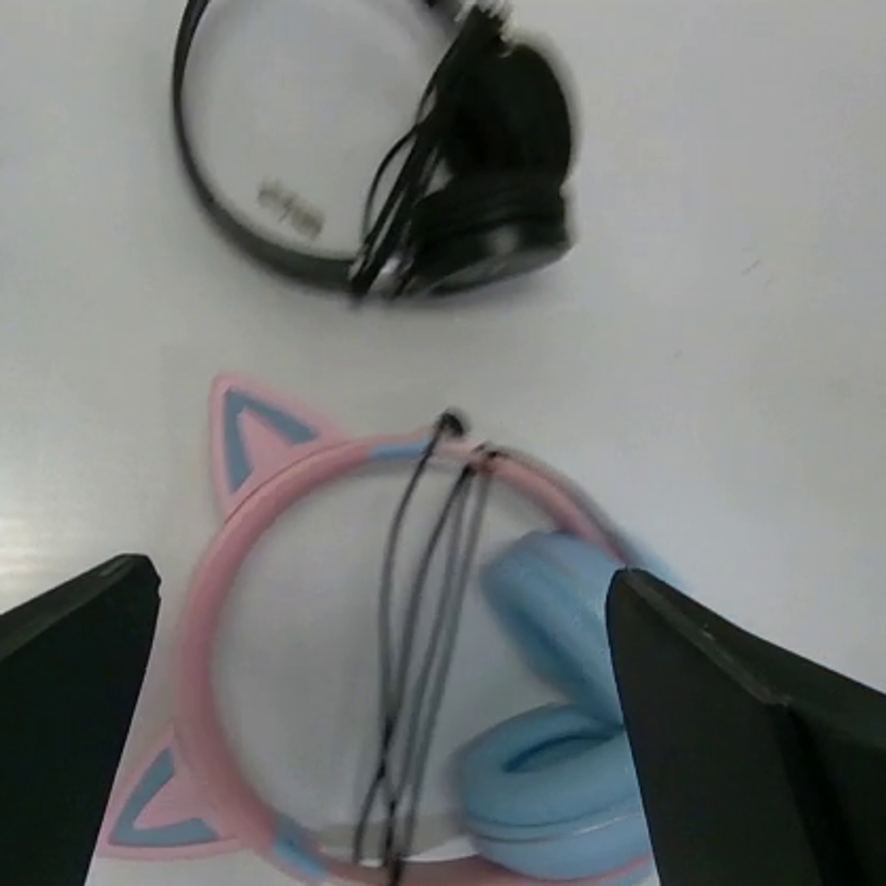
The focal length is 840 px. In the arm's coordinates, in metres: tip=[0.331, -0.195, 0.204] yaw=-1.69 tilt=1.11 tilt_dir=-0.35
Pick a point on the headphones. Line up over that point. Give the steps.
Headphones: at (469, 215)
Spot straight below the gripper: (205, 604)
Gap right in the picture ≈ 0.083 m
Gap up in the picture ≈ 0.147 m
Picture right, in the arm's axes = (cos(yaw), sin(yaw)) = (cos(-1.69), sin(-1.69)) = (-0.119, -0.993)
Picture up, in the arm's axes = (-sin(yaw), cos(yaw)) = (0.993, -0.119)
Move = gap right × picture right + gap up × picture up = 0.083 × (-0.119, -0.993) + 0.147 × (0.993, -0.119) = (0.136, -0.100) m
Goal = tip + move = (0.331, -0.195) + (0.136, -0.100) = (0.467, -0.295) m
Distance to move = √(0.136² + (-0.100)²) = 0.169 m
Lined up before the move (within 0.02 m)? 0.169 ≥ 0.02, so no
